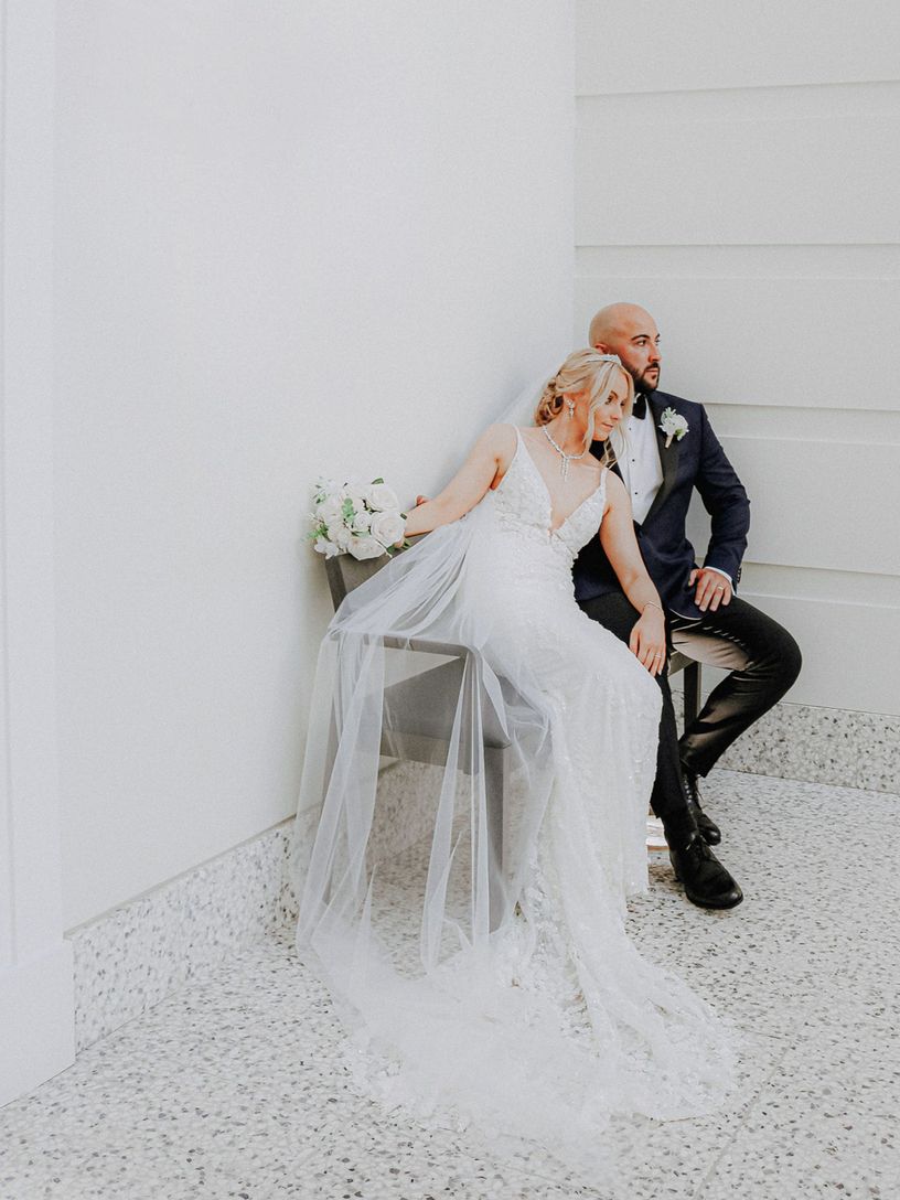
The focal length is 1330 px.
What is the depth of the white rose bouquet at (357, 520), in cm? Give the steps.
Endpoints: (310, 521), (405, 522)
Real size ≈ 19.9 cm
Size in the image = √((405 − 310)² + (522 − 521)²) = 95 px
Distance = focal length × real size / size in the image = 1330 × 19.9 / 95 = 278.6 cm
